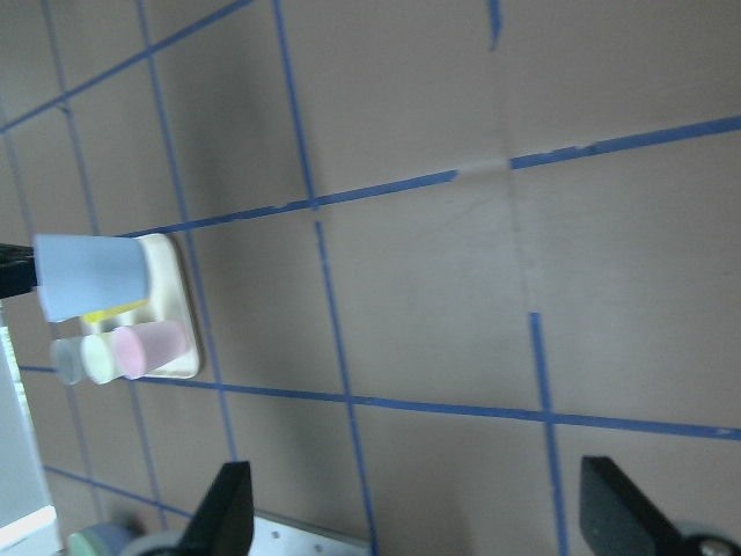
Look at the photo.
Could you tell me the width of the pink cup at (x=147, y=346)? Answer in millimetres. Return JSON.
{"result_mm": 66}
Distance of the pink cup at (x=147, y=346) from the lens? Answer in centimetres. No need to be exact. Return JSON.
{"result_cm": 75}
